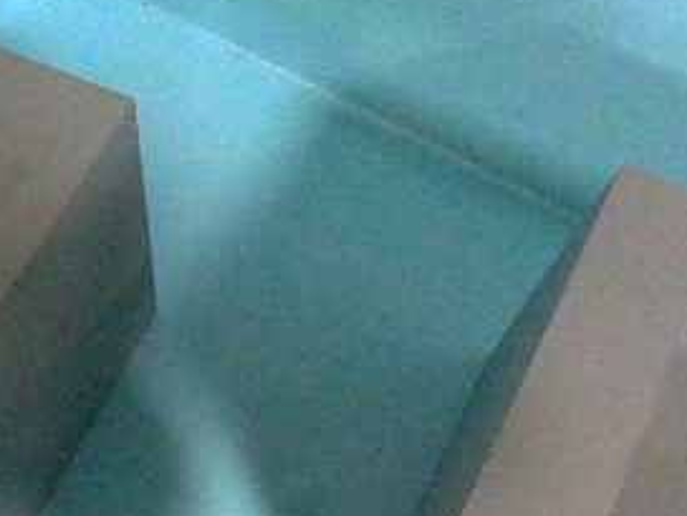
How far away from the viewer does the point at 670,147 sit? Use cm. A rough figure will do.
approximately 25 centimetres
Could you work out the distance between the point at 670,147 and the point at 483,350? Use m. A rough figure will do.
approximately 0.06 metres
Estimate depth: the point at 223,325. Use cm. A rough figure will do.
approximately 25 centimetres
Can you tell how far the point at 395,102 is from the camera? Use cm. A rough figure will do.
approximately 28 centimetres
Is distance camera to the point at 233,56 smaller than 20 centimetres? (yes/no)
no
